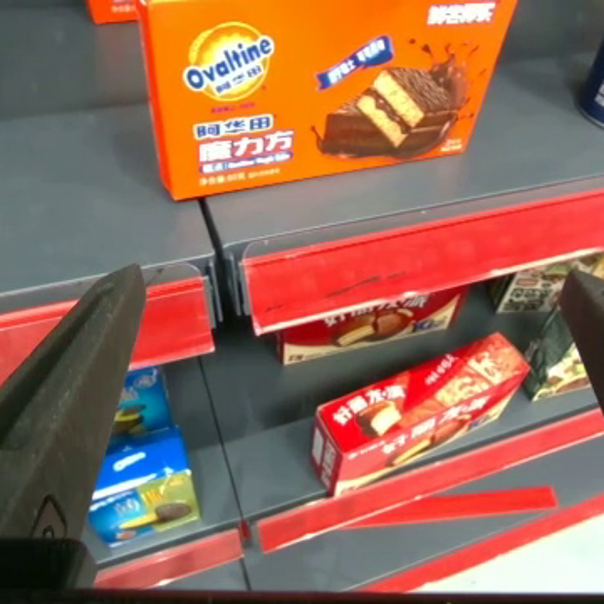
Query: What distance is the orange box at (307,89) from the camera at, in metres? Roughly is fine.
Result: Roughly 0.25 metres.
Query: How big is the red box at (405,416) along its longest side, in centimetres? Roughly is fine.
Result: Roughly 25 centimetres.
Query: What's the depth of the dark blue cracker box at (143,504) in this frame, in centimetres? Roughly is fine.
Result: Roughly 49 centimetres.
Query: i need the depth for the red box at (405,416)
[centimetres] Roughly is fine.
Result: Roughly 54 centimetres.
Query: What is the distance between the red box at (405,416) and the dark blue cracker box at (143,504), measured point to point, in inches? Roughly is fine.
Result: Roughly 10 inches.
